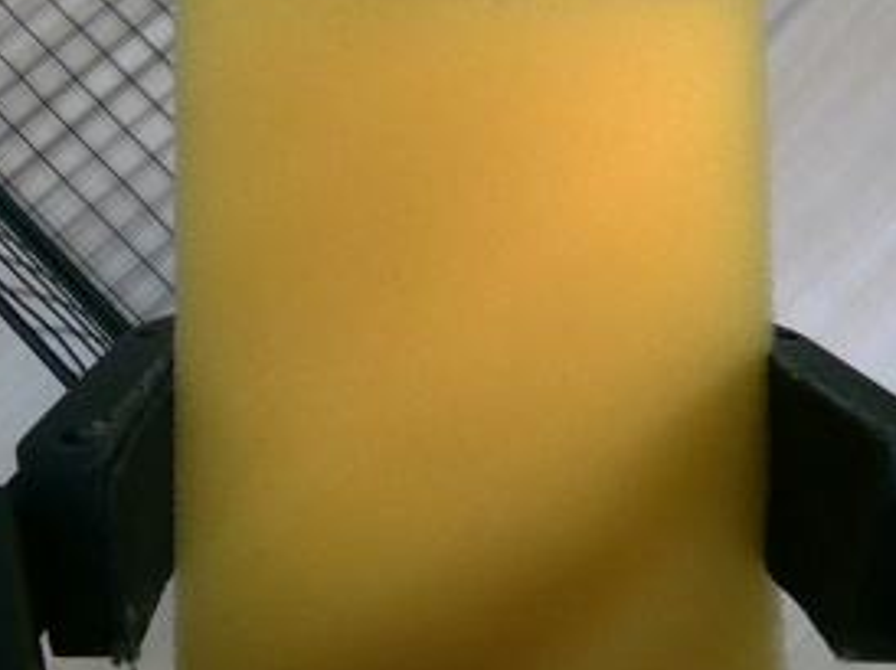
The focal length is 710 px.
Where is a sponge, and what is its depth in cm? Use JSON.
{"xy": [469, 321], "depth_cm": 7.6}
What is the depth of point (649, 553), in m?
0.078
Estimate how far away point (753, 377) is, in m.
0.080
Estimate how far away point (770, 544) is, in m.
0.080
